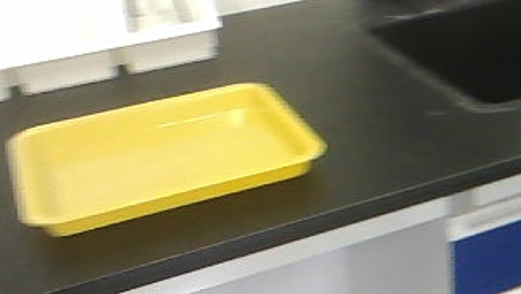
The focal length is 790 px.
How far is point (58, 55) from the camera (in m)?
1.15
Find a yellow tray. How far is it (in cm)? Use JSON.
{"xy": [104, 168], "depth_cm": 97.2}
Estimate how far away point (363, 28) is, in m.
1.34
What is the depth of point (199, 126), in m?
1.05
